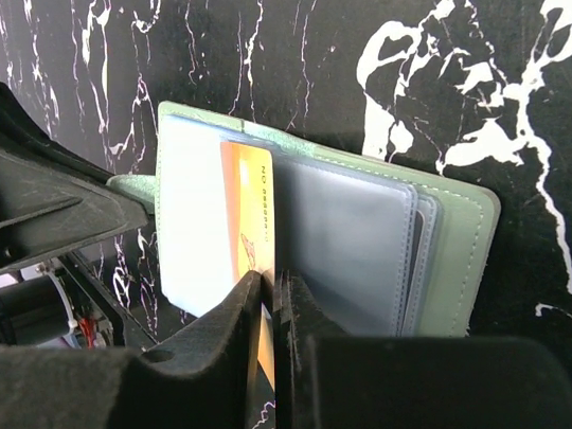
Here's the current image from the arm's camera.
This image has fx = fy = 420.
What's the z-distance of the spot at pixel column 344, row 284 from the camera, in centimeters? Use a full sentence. Along the camera's viewing axis, the spot at pixel column 344, row 284 is 14.1 cm out.
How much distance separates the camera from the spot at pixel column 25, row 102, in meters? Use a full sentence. The distance from the camera to the spot at pixel column 25, row 102 is 0.385 m.
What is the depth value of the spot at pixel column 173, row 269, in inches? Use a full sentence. The distance from the camera to the spot at pixel column 173, row 269 is 8.1 in.
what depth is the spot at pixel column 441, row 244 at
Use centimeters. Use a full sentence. Looking through the camera, the spot at pixel column 441, row 244 is about 11.9 cm away.
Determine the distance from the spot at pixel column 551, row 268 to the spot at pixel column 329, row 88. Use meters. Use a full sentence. The segment joining the spot at pixel column 551, row 268 and the spot at pixel column 329, row 88 has a length of 0.081 m.
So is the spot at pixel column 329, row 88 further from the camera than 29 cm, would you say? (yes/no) No.
